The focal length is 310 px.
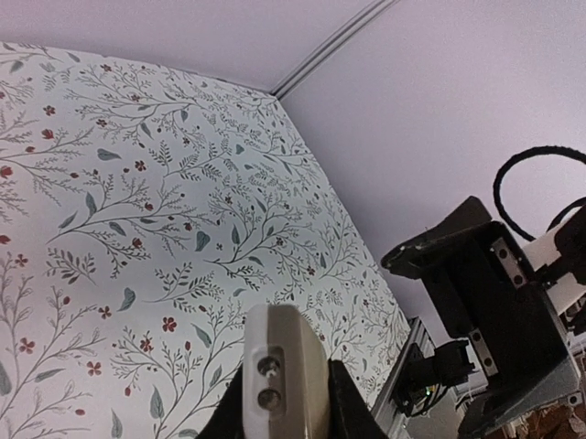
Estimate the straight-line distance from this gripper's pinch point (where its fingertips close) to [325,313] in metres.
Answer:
0.410

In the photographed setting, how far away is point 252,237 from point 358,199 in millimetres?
422

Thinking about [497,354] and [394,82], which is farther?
[394,82]

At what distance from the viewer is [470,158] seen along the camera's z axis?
637 millimetres

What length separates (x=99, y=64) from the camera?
0.382m

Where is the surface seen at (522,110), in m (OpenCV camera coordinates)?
(0.528, -0.241, 0.550)

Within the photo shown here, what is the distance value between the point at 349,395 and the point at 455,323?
0.140 m

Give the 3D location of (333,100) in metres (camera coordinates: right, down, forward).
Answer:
(0.115, -0.308, 0.789)

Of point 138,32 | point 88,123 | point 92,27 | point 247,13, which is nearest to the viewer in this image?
point 88,123

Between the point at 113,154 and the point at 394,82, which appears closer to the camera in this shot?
the point at 113,154

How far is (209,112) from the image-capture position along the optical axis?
53.9 cm

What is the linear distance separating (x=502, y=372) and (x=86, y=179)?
0.410 metres

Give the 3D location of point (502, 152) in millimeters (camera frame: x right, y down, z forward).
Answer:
(484, -145, 594)

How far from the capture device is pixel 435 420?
0.561 m

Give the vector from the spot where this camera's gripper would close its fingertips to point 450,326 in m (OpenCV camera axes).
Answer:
(0.104, 0.020, 0.084)

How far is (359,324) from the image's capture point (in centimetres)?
54.0

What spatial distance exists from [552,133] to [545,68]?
15.4cm

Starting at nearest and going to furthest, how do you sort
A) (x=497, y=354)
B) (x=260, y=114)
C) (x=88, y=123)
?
(x=497, y=354) → (x=88, y=123) → (x=260, y=114)

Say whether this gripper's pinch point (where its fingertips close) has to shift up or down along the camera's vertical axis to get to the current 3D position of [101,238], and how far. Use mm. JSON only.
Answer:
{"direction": "up", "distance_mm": 29}

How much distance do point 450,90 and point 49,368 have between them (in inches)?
33.13

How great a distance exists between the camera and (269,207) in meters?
0.526

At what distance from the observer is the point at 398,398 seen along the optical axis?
49.2 centimetres

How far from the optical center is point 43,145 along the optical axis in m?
0.266

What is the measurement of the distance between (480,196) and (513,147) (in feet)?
0.462

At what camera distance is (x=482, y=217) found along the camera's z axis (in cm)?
15.7

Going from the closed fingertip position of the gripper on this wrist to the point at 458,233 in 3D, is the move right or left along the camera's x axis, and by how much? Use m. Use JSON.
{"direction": "right", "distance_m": 0.088}

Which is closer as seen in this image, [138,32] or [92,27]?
[92,27]
